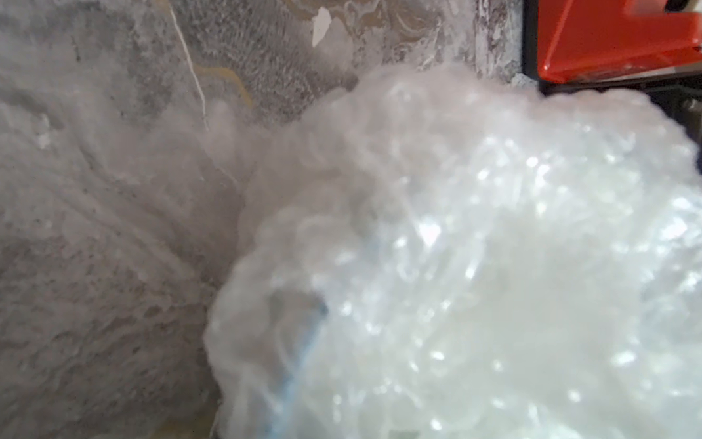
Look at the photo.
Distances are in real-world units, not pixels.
1. Distance of point [73, 153] relative to point [494, 203]?
84 millimeters
2. Compare the depth of point [570, 245] and point [309, 99]. Which is farther?
point [309, 99]
3. Distance of point [25, 353] from the lens?
82 millimeters
4. How long would a straight line from point [25, 353] to point [309, 99] be?
96 millimeters
5. Tell me the distance between the camera and point [671, 264].
97 millimeters
